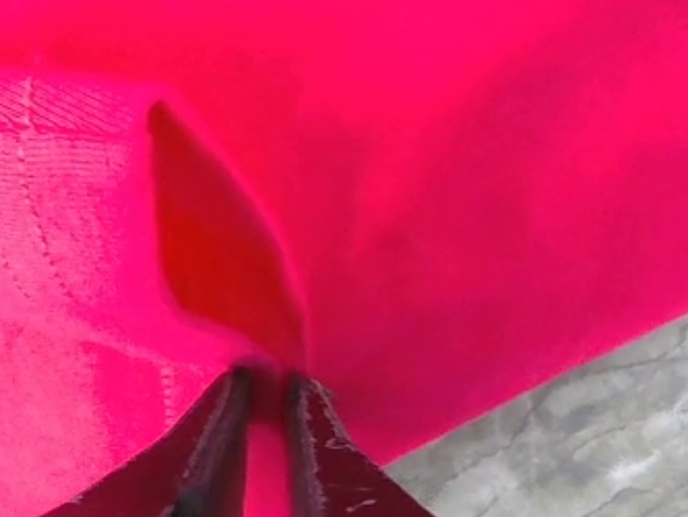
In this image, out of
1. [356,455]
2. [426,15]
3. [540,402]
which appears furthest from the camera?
[540,402]

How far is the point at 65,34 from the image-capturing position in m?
0.128

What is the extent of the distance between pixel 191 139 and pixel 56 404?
0.059 meters

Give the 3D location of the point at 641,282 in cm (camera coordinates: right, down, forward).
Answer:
(5.1, 0.4, 14.2)

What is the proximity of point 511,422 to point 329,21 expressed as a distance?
0.082 m

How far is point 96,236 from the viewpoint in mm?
118

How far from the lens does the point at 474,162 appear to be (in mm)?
136

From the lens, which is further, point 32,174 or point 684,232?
point 684,232

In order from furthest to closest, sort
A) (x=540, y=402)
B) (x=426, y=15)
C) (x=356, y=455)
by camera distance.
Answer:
(x=540, y=402), (x=426, y=15), (x=356, y=455)

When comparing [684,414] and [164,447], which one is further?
[684,414]

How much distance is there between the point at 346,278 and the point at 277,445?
0.120 feet

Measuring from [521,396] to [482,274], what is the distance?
29mm

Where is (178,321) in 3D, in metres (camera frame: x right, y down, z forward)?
(-0.027, 0.010, 0.131)

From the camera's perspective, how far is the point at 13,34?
0.418 ft

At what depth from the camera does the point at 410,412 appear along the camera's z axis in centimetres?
15.0

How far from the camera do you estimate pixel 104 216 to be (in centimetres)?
11.7

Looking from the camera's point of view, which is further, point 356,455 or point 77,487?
point 77,487

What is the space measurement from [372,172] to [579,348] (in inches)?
1.92

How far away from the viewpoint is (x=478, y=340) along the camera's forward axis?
0.145 meters

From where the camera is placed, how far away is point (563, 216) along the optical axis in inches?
5.44

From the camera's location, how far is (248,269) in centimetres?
13.7

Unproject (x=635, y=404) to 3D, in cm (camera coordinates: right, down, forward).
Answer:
(5.5, 2.8, 15.6)
